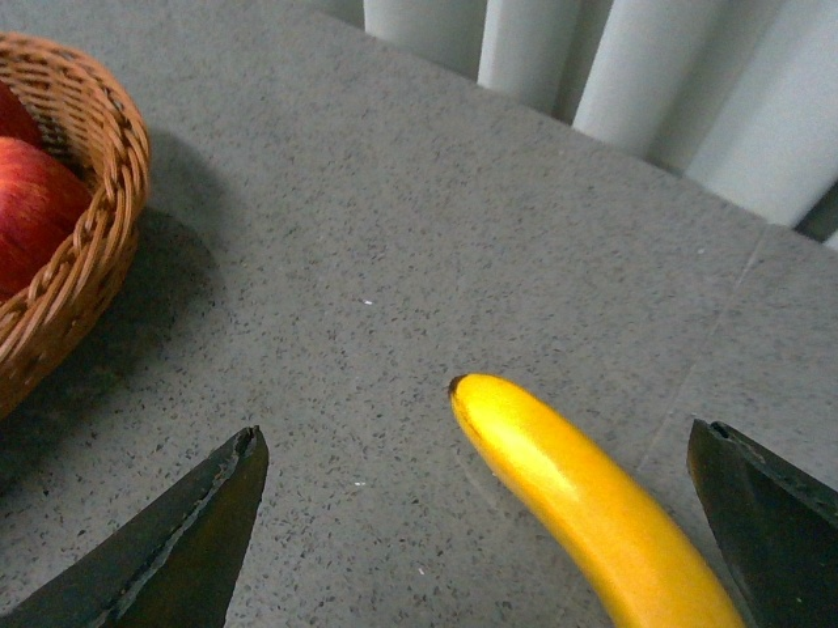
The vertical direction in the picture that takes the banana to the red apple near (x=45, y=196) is up.
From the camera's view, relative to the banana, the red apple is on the left.
